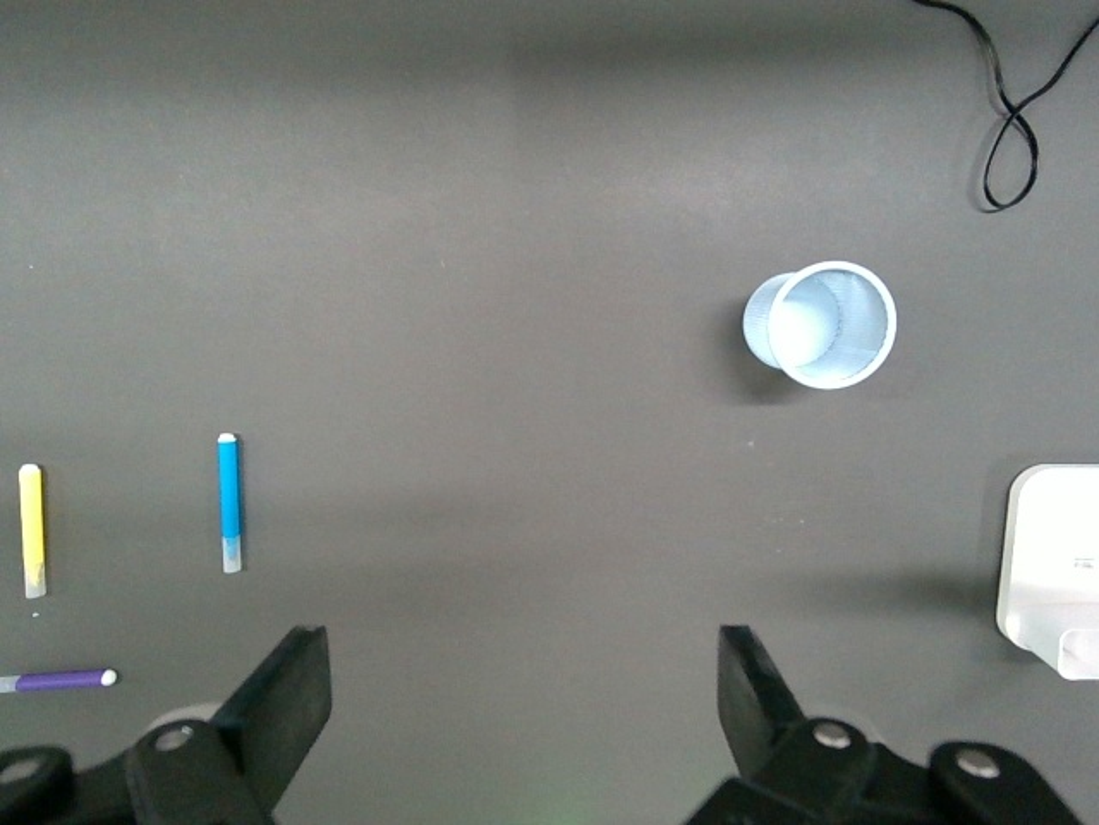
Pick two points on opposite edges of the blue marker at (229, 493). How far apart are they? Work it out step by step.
Physical span ~ 13.5 cm
Endpoints: (227, 433), (232, 571)
Span in pixels = sqrt((232 - 227)**2 + (571 - 433)**2) = 138 px
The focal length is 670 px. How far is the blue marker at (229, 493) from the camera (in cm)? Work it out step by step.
Depth = focal length * physical span / span in pixels = 670 * 13.5 / 138 = 65.5 cm
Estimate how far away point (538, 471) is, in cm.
60.3
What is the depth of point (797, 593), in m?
0.608
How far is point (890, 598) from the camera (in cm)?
60.4
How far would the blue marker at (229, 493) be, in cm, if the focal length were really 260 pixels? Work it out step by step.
Depth = focal length * physical span / span in pixels = 260 * 13.5 / 138 = 25.4 cm
